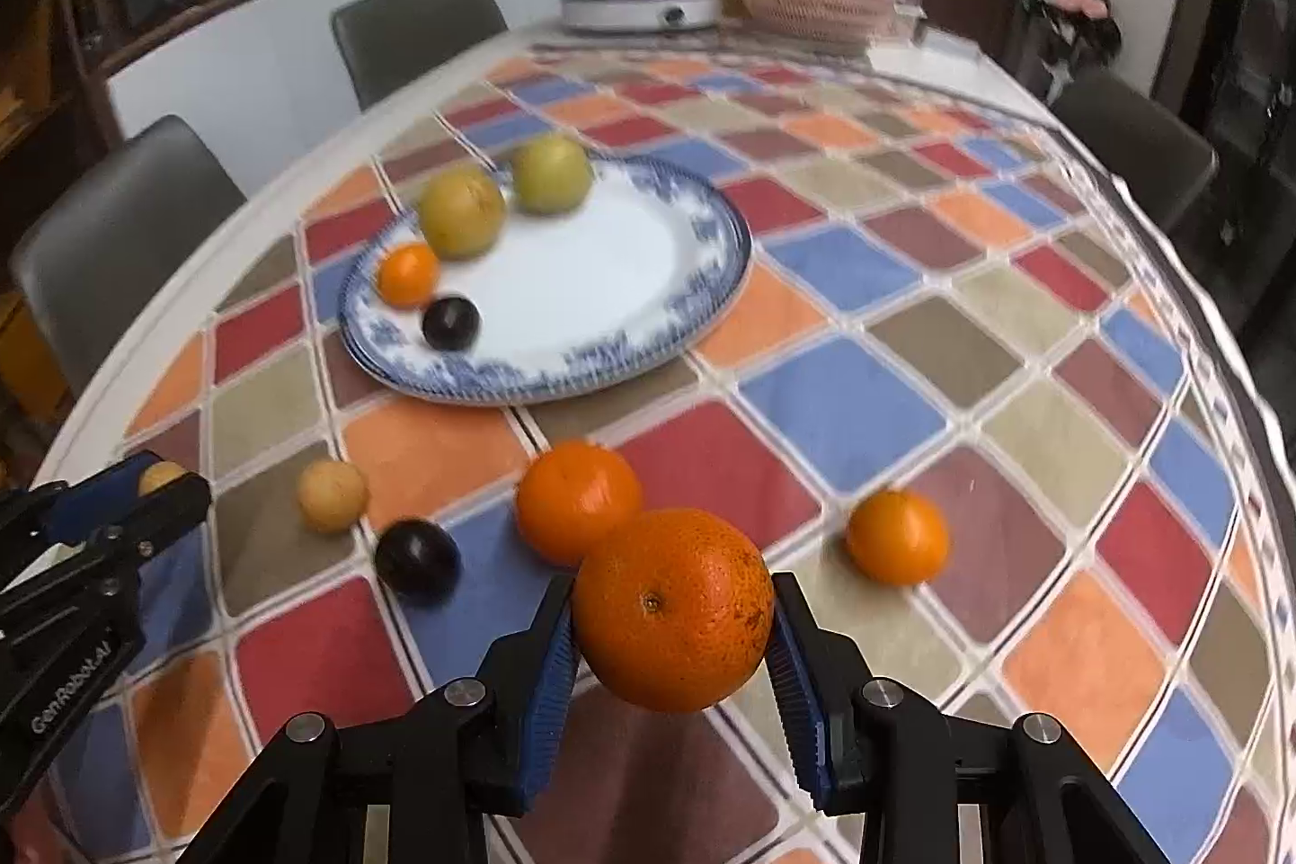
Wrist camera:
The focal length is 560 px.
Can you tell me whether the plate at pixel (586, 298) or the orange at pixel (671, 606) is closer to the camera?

The orange.

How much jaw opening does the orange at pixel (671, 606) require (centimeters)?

3.7 cm.

